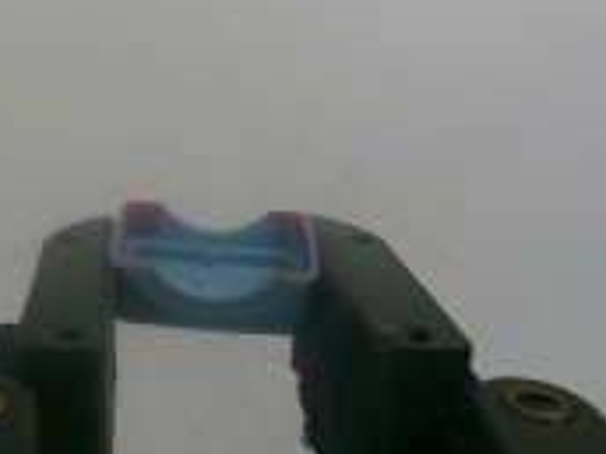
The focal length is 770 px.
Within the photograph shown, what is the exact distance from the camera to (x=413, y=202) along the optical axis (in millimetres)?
227

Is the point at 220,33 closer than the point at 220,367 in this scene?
No

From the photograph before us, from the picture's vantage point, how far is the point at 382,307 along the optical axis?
0.257 feet

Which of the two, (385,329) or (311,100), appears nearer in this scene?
(385,329)

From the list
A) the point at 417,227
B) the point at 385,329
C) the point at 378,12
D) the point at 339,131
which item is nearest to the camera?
the point at 385,329

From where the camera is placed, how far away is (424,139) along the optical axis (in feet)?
0.821

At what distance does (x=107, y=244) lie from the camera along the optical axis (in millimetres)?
84

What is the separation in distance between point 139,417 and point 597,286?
131mm

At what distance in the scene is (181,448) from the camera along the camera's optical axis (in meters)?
0.153

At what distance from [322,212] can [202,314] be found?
5.29 inches

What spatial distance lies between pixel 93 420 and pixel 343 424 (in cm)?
2.7

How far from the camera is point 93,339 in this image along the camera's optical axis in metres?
0.069

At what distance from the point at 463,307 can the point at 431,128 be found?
0.073 meters

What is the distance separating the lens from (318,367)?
0.293 feet

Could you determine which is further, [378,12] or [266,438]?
[378,12]

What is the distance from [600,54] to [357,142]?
0.127 meters

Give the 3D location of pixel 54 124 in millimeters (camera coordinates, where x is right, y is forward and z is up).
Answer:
(-70, 210, 29)

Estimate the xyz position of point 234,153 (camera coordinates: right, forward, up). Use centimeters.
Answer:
(-2.0, 22.1, 2.1)

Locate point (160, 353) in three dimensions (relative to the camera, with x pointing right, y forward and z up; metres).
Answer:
(-0.031, 0.167, -0.028)

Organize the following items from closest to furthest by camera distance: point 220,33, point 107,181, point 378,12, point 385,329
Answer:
1. point 385,329
2. point 107,181
3. point 220,33
4. point 378,12

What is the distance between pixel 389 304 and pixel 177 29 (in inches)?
7.87

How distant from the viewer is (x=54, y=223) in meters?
0.185

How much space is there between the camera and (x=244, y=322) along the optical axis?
85mm
